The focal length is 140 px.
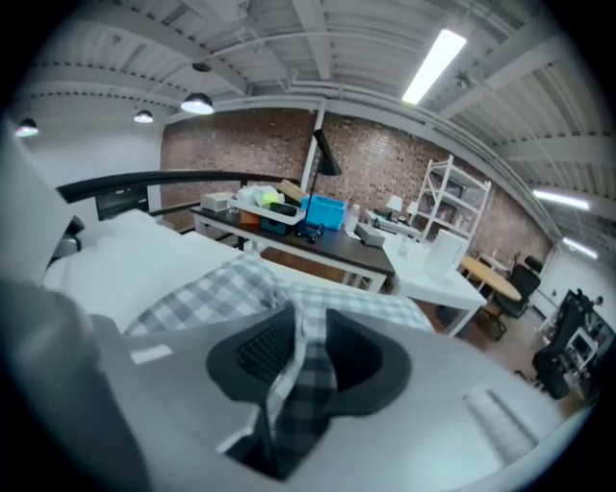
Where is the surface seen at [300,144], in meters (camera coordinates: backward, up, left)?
(-2.524, 1.850, 0.176)

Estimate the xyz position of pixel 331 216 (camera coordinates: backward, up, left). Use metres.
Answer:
(-0.927, 0.149, -0.141)

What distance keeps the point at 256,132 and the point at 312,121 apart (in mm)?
1243

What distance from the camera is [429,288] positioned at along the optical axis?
1.642 ft

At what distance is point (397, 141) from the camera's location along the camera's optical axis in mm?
2073

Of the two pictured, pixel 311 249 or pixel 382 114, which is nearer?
pixel 311 249

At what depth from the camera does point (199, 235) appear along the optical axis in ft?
1.623

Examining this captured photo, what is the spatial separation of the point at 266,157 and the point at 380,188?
2.389 meters

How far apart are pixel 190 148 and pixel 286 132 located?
3198 mm

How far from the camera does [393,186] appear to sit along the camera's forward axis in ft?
7.732

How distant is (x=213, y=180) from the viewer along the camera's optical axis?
3.068ft

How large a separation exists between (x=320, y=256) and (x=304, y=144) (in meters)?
2.670

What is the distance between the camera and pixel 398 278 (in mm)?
537

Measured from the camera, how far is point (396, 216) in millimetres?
2508

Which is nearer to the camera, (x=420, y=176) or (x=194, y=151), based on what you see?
(x=420, y=176)

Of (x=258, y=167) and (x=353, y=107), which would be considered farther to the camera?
(x=258, y=167)

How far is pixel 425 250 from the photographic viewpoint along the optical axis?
97.5 cm
